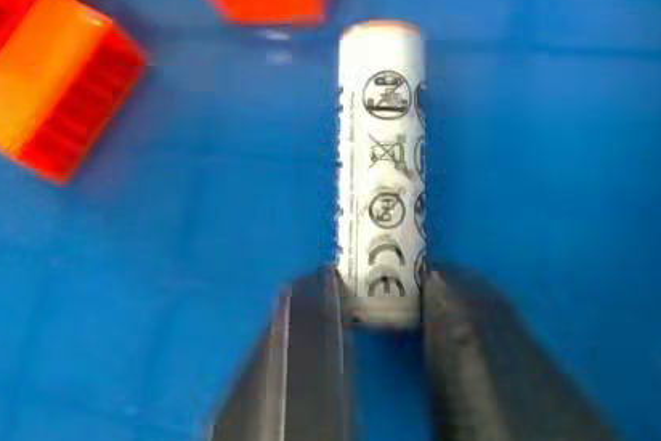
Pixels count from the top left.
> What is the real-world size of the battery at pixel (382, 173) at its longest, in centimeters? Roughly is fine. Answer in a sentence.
It's about 5 cm long.
